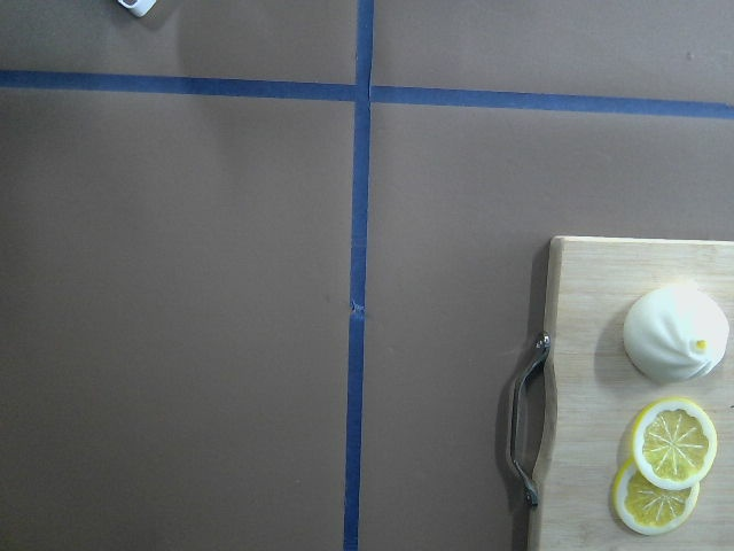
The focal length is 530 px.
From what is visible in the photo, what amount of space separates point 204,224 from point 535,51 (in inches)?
8.99

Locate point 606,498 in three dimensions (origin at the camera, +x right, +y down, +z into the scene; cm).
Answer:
(15.5, 14.3, 34.6)

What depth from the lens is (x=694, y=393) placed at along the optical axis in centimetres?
34.1

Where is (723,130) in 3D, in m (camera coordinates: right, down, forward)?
(0.227, -0.095, 0.339)

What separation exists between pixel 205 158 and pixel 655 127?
281mm

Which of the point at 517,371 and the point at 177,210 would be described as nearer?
the point at 177,210

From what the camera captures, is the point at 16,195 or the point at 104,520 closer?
the point at 16,195

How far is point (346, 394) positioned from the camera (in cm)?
34.5

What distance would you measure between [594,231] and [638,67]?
0.343 ft

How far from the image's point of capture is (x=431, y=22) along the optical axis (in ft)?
1.053

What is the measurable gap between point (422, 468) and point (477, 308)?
0.370ft

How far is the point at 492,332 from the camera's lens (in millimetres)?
345

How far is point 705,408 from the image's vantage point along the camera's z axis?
0.343 metres

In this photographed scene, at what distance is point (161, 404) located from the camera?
1.109ft

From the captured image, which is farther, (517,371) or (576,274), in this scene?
(517,371)

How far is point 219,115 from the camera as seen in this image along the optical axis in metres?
0.320

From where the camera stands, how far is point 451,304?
1.121 feet

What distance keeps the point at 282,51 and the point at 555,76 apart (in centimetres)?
16.7

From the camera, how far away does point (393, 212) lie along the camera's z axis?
0.333 metres

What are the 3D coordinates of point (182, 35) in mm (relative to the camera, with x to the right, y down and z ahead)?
(-108, -143, 313)

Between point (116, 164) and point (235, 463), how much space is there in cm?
20.0
